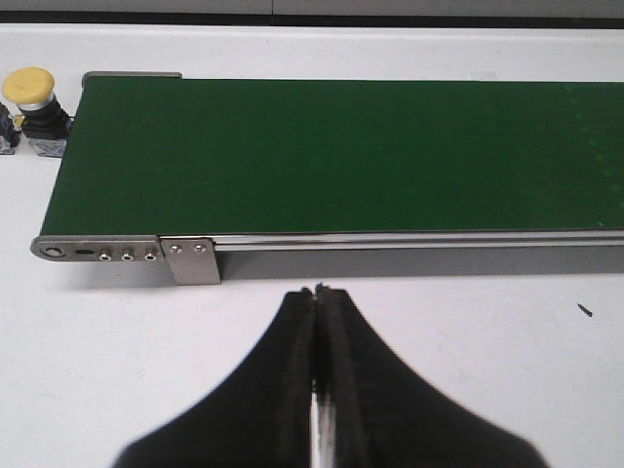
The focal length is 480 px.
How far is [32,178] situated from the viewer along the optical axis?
0.417 metres

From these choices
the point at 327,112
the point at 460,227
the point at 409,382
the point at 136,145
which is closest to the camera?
the point at 409,382

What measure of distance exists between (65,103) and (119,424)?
1.010 ft

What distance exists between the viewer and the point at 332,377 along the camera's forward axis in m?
0.083

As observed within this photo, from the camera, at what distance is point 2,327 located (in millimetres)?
346

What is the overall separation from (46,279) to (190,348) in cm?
12.7

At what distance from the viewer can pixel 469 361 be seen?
1.164 ft

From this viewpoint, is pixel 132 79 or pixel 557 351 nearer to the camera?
pixel 557 351

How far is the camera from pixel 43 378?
32.9cm

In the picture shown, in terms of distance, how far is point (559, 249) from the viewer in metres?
0.415

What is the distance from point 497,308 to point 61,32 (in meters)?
0.519

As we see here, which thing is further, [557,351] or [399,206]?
[557,351]

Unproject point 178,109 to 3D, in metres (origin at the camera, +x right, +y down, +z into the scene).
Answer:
(-0.106, -0.081, 0.379)

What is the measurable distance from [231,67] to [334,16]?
14.4 cm

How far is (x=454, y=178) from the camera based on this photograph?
356mm

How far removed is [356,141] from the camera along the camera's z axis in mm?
371

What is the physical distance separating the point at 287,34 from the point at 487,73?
22.8cm

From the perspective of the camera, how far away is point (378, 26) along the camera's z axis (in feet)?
1.849

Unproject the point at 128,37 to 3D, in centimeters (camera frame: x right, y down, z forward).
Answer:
(-20.1, -19.1, 52.5)

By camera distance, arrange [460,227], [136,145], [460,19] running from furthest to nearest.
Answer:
[460,19]
[136,145]
[460,227]

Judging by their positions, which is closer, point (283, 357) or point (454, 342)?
point (283, 357)

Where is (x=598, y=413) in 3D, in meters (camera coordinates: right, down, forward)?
(0.201, 0.142, 0.339)

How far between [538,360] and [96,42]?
521 mm
